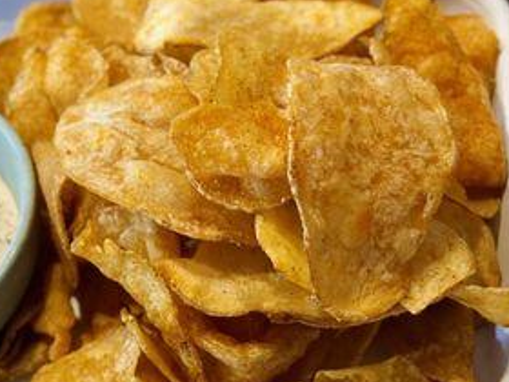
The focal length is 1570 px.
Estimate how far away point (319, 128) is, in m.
0.405
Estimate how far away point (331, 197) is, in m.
0.403
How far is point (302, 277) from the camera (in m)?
0.404
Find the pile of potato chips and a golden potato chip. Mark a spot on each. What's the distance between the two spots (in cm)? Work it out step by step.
Pile of potato chips: at (255, 188), depth ≈ 41.1 cm
Golden potato chip: at (364, 177), depth ≈ 40.8 cm
Offset across the image ≈ 2.8 cm
Depth offset = 41.1 - 40.8 = 0.3 cm
Distance = √(offset across the image² + depth offset²) = √(2.8² + 0.3²) = 2.8 cm
